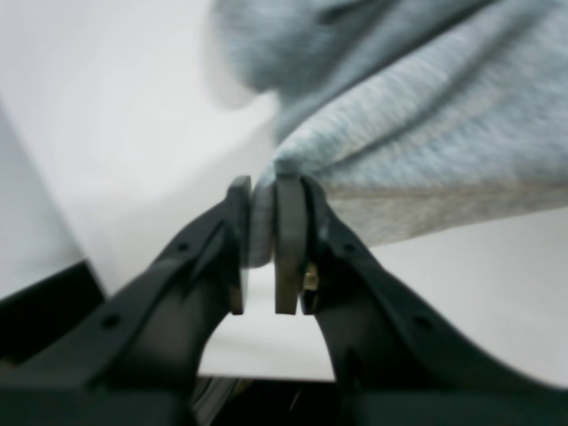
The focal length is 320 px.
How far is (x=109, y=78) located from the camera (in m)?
0.249

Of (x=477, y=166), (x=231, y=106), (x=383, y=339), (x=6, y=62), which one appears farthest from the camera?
(x=6, y=62)

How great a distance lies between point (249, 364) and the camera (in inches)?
10.99

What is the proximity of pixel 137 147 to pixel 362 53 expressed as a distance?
193 millimetres

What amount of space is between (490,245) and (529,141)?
0.190 ft

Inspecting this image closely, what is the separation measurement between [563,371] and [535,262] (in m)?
0.064

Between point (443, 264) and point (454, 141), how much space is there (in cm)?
7.3

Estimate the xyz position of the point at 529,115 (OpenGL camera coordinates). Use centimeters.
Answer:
(9.9, 3.9, -13.4)

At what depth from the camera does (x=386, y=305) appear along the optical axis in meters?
0.066

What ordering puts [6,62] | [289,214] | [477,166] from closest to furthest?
[289,214] → [477,166] → [6,62]

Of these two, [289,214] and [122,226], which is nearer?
[289,214]

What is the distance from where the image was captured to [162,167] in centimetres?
25.5

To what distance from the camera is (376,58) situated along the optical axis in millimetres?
145

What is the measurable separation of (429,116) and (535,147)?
0.043m

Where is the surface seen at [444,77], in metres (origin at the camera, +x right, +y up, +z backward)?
(0.065, 0.055, -0.133)

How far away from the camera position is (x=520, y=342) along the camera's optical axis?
17.7 cm

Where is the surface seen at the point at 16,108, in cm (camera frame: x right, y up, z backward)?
(-27.7, 10.8, -31.9)

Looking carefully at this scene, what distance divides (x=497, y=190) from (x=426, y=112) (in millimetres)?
46

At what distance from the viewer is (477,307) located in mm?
181

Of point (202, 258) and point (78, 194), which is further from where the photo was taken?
point (78, 194)

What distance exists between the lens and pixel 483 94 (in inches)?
5.34

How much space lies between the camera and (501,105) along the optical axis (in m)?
0.136

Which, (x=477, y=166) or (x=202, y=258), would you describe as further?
(x=477, y=166)
